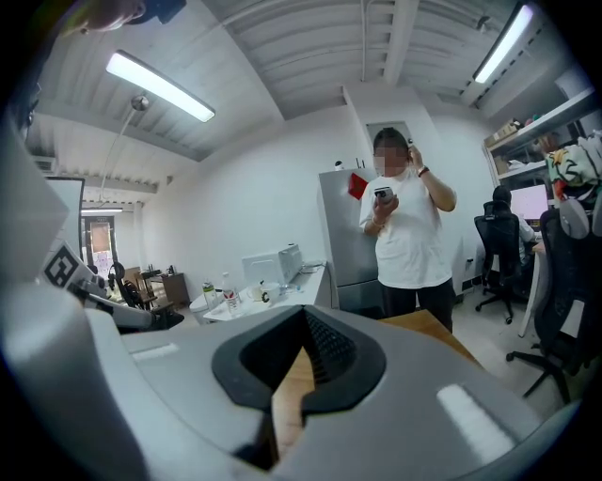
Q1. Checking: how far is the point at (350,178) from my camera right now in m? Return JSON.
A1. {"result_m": 0.97}

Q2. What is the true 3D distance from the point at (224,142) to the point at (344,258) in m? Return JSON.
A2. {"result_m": 2.52}

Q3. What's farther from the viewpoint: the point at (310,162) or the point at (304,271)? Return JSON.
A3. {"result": "point at (310,162)"}

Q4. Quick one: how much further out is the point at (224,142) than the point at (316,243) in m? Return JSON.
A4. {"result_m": 0.31}

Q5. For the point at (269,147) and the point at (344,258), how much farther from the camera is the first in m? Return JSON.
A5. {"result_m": 0.72}

